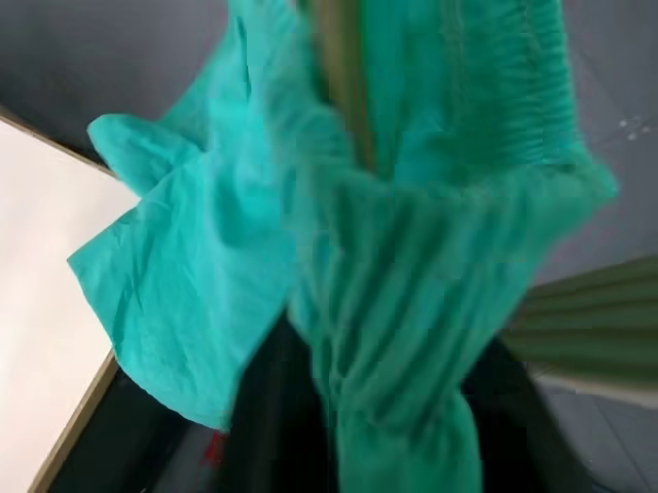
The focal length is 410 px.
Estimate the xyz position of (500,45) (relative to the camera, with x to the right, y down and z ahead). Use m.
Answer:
(0.042, -0.047, 0.095)

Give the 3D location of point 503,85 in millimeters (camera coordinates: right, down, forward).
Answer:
(42, -38, 94)

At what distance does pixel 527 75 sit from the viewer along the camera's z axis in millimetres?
93

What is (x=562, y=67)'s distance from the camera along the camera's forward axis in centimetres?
9.2

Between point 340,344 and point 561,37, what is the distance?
88 mm

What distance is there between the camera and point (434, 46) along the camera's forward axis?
0.097 meters

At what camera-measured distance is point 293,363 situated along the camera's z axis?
6.1cm

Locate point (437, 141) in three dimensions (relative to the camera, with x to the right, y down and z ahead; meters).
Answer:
(0.027, -0.025, 0.096)

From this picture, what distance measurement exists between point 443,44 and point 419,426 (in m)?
0.085

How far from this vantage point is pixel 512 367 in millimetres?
61

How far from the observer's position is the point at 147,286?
183 mm

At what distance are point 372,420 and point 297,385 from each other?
0.46 inches

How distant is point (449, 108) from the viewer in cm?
9.7

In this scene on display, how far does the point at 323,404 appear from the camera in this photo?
6.0 centimetres

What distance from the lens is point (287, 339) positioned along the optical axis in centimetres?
6.4
